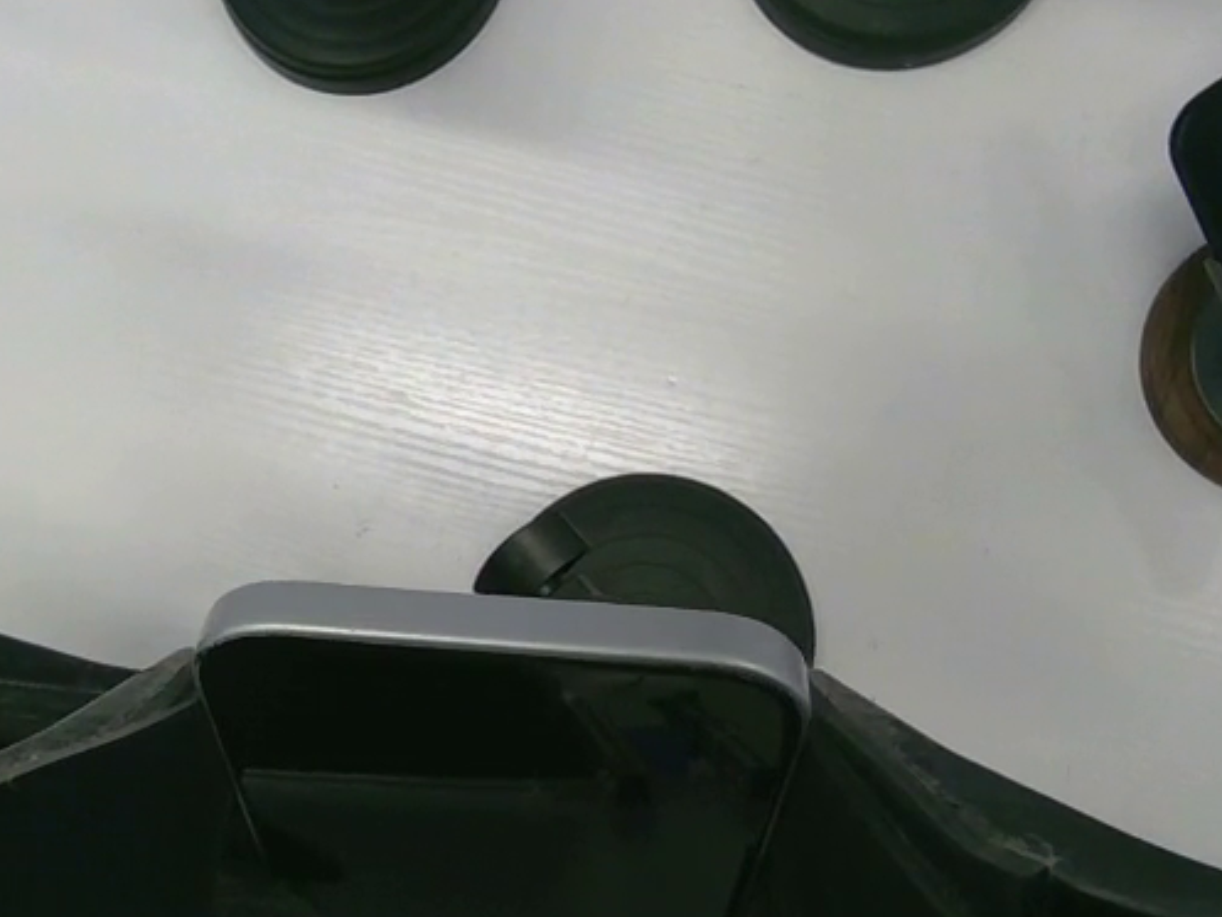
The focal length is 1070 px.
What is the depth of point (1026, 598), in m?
0.356
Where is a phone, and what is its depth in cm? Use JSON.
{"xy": [510, 755], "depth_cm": 12.2}
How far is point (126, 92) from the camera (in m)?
0.407
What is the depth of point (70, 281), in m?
0.408
